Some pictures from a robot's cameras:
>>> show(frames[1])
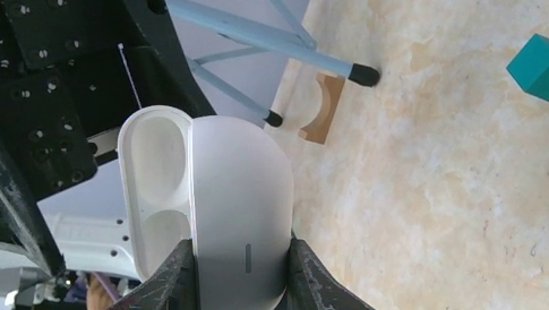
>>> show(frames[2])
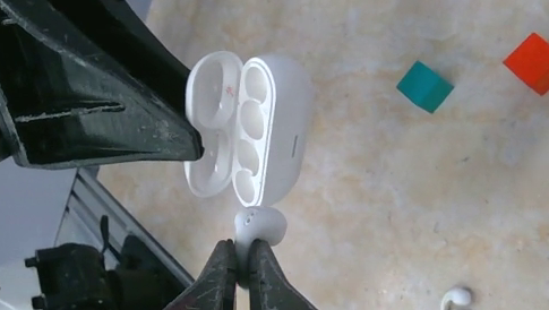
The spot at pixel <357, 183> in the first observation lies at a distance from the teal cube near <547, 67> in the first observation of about 9.0 inches.
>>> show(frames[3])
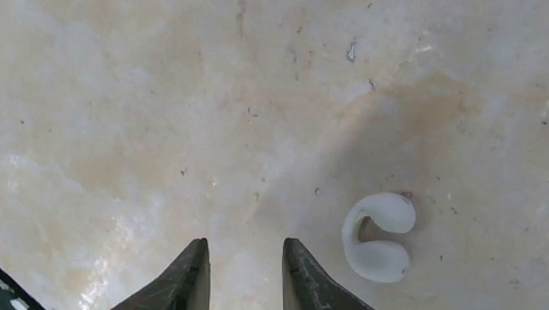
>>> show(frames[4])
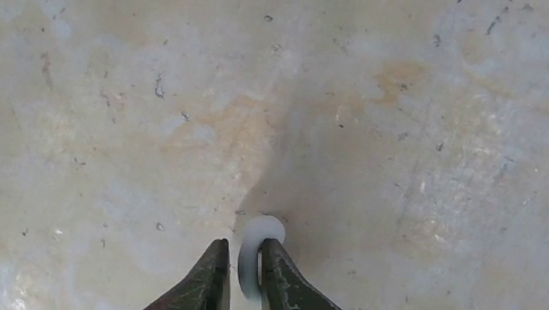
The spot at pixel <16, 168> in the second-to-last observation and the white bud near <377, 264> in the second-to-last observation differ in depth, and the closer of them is the white bud near <377, 264> in the second-to-last observation.
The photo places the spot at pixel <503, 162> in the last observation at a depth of 5.7 inches.
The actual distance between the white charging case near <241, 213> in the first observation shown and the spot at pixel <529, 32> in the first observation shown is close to 11.1 inches.
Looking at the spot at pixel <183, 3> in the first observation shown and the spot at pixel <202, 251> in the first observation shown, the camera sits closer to the spot at pixel <202, 251> in the first observation shown.
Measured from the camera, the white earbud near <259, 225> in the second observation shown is 5.7 inches away.
